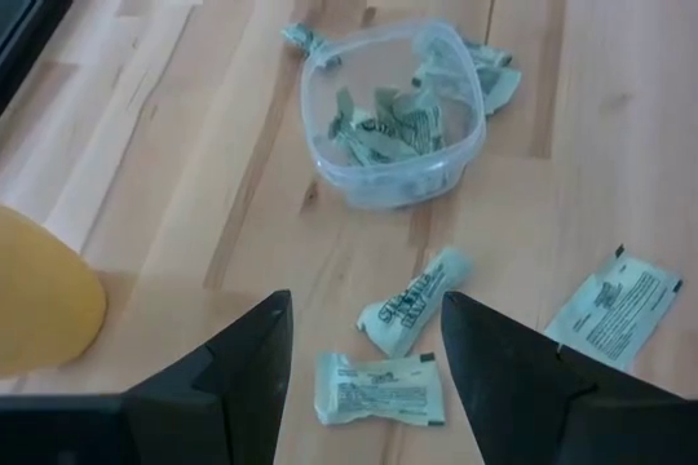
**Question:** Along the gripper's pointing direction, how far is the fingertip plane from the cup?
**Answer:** Looks like 5.9 cm.

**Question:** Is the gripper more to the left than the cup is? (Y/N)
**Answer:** N

